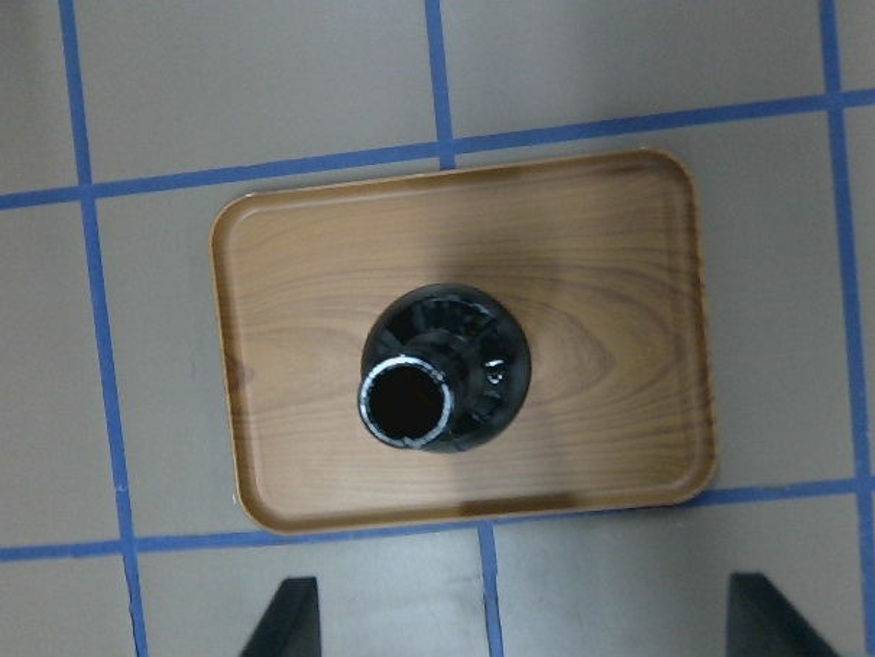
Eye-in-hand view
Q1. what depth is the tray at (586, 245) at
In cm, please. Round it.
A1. 43 cm

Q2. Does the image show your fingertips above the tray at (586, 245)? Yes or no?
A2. no

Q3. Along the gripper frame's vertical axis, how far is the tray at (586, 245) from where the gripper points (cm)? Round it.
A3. 10 cm up

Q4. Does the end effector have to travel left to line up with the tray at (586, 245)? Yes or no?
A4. no

